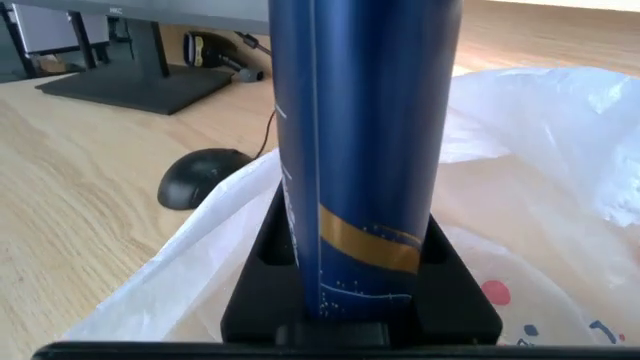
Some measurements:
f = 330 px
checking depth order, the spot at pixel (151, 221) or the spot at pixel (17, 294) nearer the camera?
spot at pixel (17, 294)
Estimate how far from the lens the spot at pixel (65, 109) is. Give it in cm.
45.2
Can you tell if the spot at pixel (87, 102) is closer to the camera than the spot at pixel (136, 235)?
no
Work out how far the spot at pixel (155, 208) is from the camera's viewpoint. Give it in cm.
29.2
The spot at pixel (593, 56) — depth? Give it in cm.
30.8
